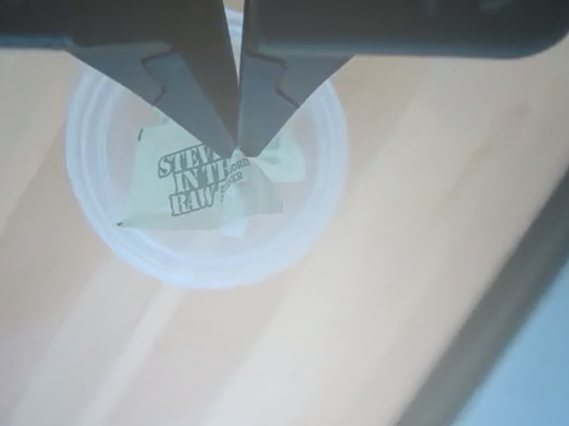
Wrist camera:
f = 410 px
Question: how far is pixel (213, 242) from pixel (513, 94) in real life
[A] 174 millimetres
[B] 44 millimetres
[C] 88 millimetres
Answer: A

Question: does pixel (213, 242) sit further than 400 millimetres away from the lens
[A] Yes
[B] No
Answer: B

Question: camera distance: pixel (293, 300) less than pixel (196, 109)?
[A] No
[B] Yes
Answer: A

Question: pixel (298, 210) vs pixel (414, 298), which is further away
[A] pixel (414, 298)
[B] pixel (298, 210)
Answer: A

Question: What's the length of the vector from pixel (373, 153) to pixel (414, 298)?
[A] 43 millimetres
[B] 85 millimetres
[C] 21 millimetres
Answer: B

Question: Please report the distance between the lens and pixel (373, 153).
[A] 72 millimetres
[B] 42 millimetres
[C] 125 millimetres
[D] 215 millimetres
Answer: D

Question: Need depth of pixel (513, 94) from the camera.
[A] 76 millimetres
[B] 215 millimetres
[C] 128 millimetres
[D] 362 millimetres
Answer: B

